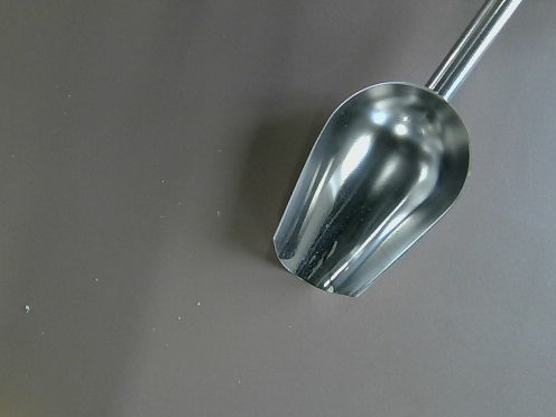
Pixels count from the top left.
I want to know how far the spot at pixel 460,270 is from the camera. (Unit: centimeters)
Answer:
37.0 centimetres.
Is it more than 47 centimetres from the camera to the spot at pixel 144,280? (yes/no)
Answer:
No.
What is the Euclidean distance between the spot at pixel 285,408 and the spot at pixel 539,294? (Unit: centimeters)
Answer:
20.1 centimetres.
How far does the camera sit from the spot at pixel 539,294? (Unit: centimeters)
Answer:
37.6 centimetres.
